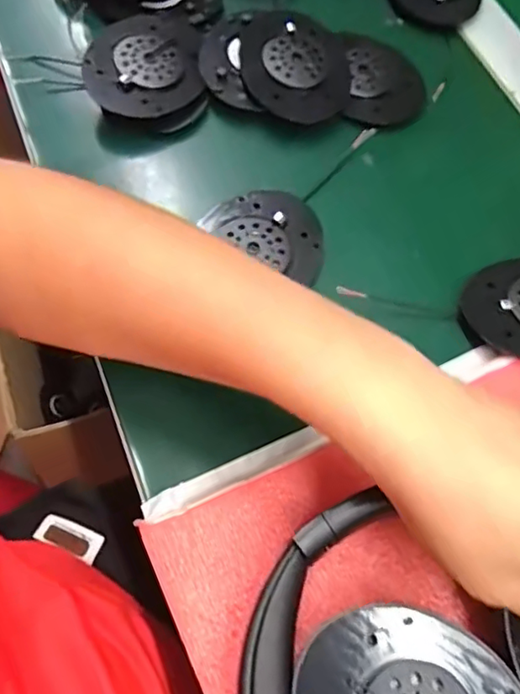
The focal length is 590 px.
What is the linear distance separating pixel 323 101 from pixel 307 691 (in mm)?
315

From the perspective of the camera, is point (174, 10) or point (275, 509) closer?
point (275, 509)

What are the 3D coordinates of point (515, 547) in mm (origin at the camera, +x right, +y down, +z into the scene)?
(81, 64, 184)

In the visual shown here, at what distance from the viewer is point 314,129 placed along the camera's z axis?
1.178 feet

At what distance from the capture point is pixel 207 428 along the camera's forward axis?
290 mm

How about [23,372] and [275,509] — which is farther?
[23,372]

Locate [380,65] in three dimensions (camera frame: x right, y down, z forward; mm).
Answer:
(78, -181, 382)

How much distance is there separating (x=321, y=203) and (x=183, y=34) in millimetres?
148

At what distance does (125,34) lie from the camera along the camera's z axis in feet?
1.182

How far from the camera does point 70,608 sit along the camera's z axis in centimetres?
32.3

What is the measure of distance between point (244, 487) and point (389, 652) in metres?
0.089

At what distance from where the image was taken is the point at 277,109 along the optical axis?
355 millimetres

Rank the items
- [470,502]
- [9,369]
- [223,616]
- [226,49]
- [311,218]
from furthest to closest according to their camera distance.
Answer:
[9,369] → [226,49] → [311,218] → [223,616] → [470,502]

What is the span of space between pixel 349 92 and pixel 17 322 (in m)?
0.245

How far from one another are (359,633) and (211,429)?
0.116m

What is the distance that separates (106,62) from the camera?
35.0cm

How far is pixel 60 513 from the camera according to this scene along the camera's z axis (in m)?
0.478

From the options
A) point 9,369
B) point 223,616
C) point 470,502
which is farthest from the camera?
point 9,369

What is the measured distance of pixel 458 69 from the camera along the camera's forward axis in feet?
1.282

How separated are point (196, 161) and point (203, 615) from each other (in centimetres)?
25.6

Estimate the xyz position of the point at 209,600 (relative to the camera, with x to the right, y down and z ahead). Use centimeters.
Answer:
(-2.1, 10.6, 24.4)

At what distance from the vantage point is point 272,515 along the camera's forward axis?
26.1 cm

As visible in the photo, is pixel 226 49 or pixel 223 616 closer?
pixel 223 616
